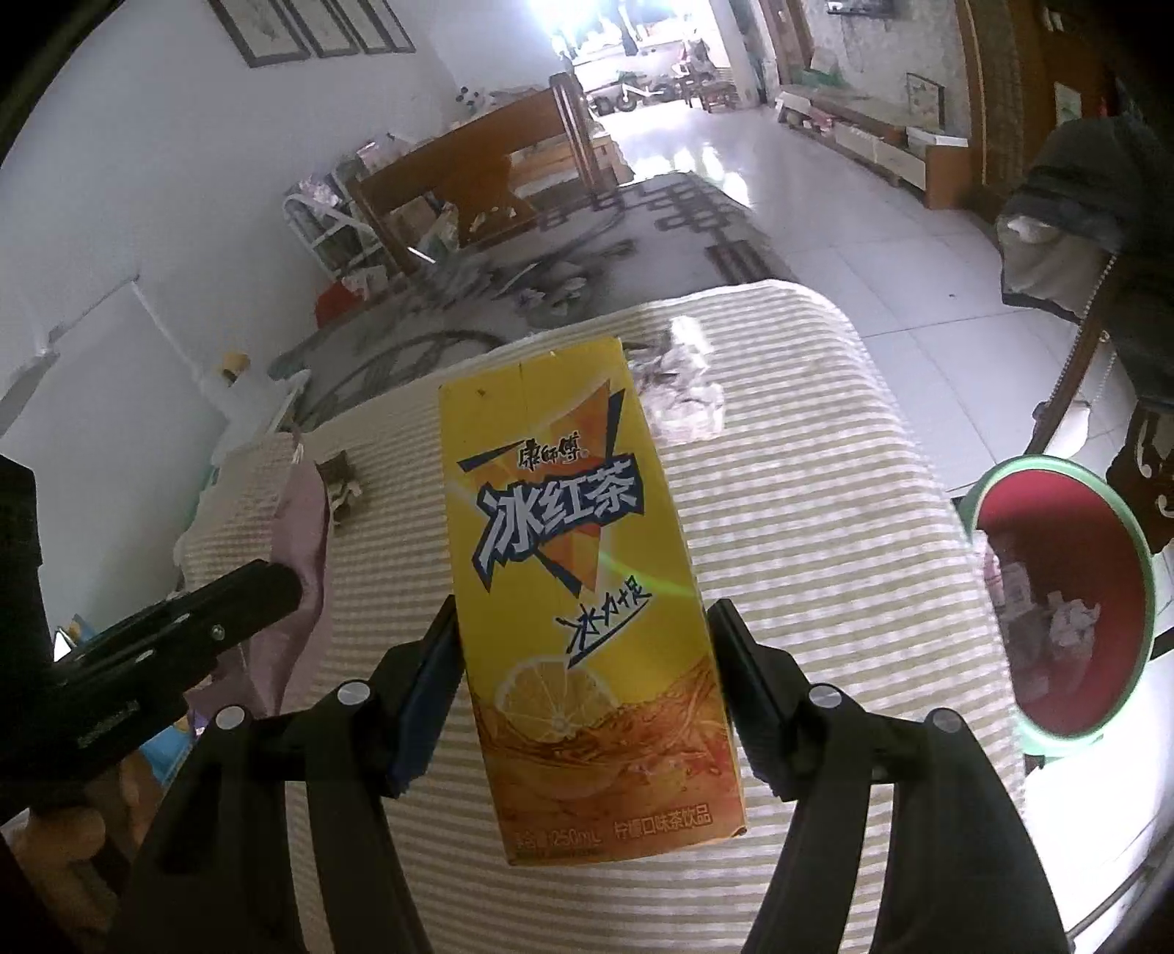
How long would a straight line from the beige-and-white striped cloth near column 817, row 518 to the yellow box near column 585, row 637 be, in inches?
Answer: 6.9in
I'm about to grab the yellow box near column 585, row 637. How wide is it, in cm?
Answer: 5.4cm
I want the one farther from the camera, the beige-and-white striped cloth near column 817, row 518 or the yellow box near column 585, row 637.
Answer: the beige-and-white striped cloth
